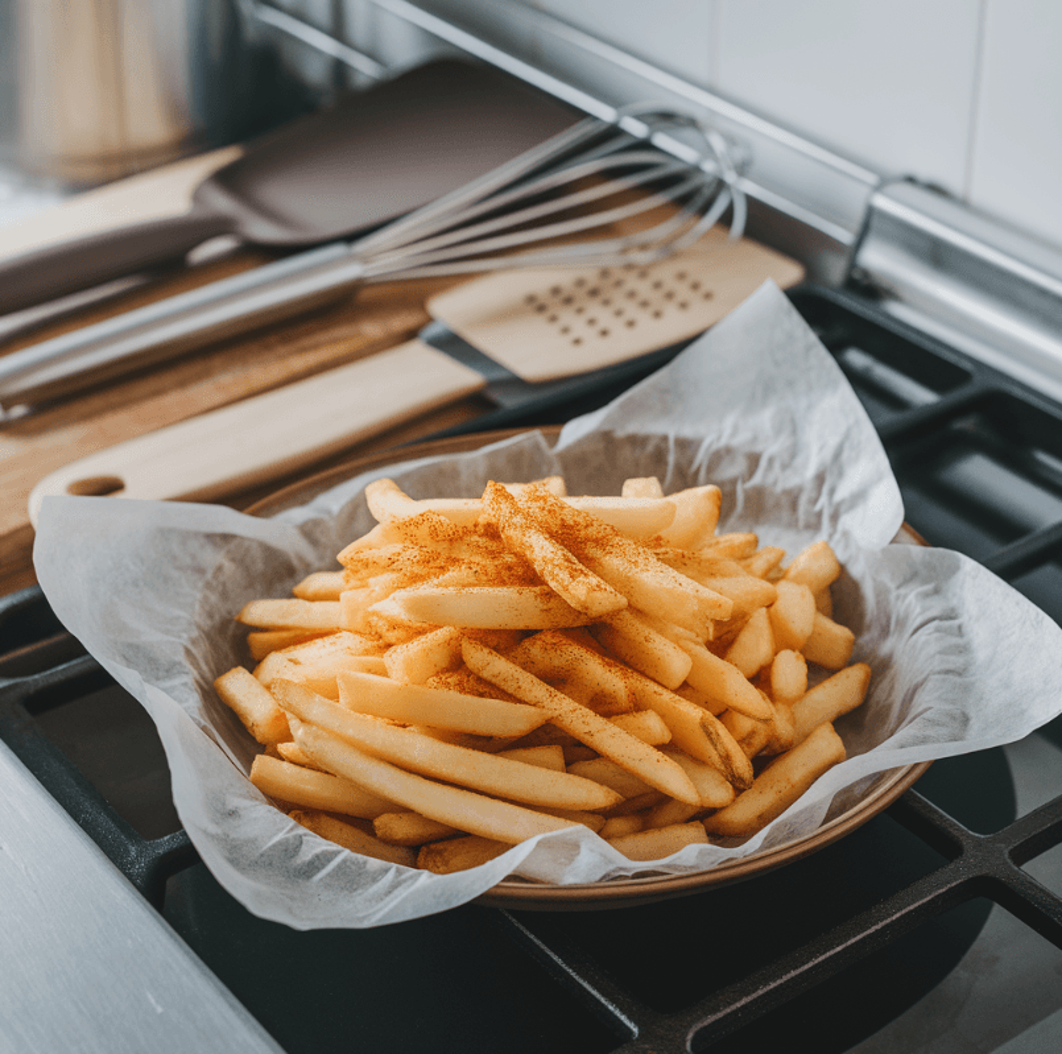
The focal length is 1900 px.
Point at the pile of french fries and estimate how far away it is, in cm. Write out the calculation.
Location: (548, 678)
Edges: (220, 694), (864, 668)
Span in the image = sqrt((864 - 220)**2 + (694 - 668)**2) = 645 px
Physical span ~ 21.2 cm
Depth = focal length * physical span / span in the image = 1900 * 21.2 / 645 = 62.4 cm
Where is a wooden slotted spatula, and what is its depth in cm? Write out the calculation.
Location: (441, 370)
Edges: (29, 507), (789, 259)
Span in the image = sqrt((789 - 29)**2 + (507 - 259)**2) = 799 px
Physical span ~ 35.6 cm
Depth = focal length * physical span / span in the image = 1900 * 35.6 / 799 = 84.7 cm
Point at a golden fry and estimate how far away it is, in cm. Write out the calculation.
Location: (779, 785)
Edges: (710, 834), (839, 736)
Span in the image = sqrt((839 - 710)**2 + (834 - 736)**2) = 162 px
Physical span ~ 5.3 cm
Depth = focal length * physical span / span in the image = 1900 * 5.3 / 162 = 62.2 cm
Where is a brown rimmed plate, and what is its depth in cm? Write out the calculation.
Location: (616, 885)
Edges: (331, 468), (743, 880)
Span in the image = sqrt((743 - 331)**2 + (880 - 468)**2) = 583 px
Physical span ~ 17.7 cm
Depth = focal length * physical span / span in the image = 1900 * 17.7 / 583 = 57.7 cm
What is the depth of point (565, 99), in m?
1.054
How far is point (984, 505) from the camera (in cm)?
78.3
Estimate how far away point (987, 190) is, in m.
0.841
